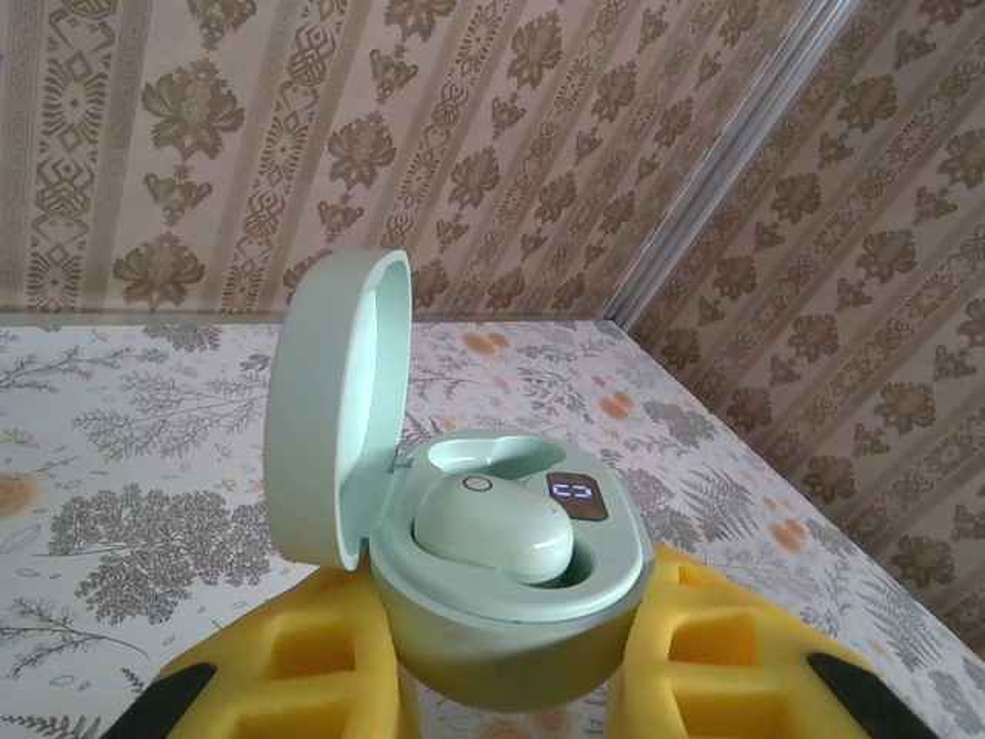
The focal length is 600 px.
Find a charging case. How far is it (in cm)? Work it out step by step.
Pixel: (494, 642)
Edges: (281, 337), (605, 679)
Apparent size = sqrt((605 - 281)**2 + (679 - 337)**2) = 471 px
Real size ~ 5.7 cm
Depth = focal length * real size / apparent size = 600 * 5.7 / 471 = 7.3 cm
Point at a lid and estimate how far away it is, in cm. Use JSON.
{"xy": [336, 399], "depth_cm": 6.2}
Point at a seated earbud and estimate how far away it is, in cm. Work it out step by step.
Pixel: (477, 519)
Edges: (421, 502), (571, 549)
Apparent size = sqrt((571 - 421)**2 + (549 - 502)**2) = 157 px
Real size ~ 2.1 cm
Depth = focal length * real size / apparent size = 600 * 2.1 / 157 = 8.0 cm
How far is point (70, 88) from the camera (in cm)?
37.3
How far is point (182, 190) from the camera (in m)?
0.454
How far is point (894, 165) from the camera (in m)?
0.747
